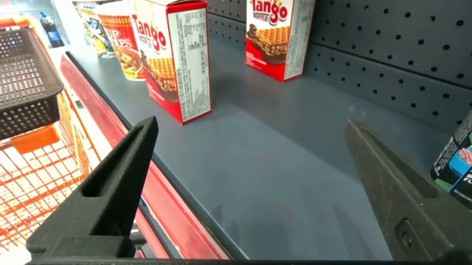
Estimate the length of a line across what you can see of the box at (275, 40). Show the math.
True size ≈ 9.4 cm
Edge pixels: (246, 40), (308, 41)
Size in pixels = √((308 − 246)² + (41 − 40)²) = 62 px
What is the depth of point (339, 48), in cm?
33.5
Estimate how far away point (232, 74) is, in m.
0.385
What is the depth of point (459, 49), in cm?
24.4
